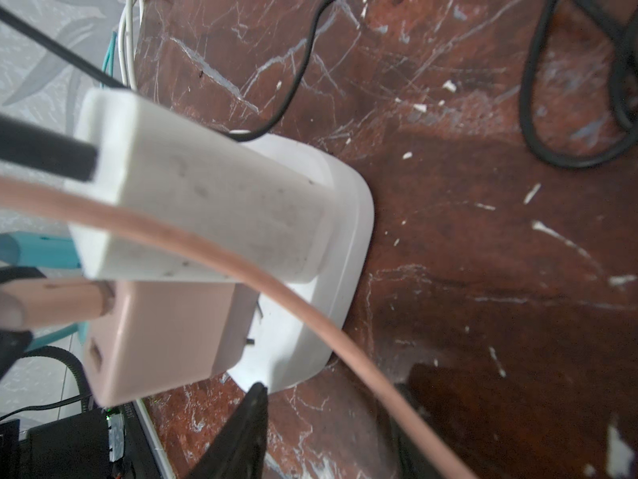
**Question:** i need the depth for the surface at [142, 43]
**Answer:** Estimated at 35.7 centimeters.

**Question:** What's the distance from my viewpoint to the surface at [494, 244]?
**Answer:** Its depth is about 8.3 centimeters.

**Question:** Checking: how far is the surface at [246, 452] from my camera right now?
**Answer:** 7.1 centimeters or so.

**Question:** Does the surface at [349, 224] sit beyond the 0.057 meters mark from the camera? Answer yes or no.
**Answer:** Yes

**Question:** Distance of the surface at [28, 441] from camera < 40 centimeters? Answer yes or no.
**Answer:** Yes

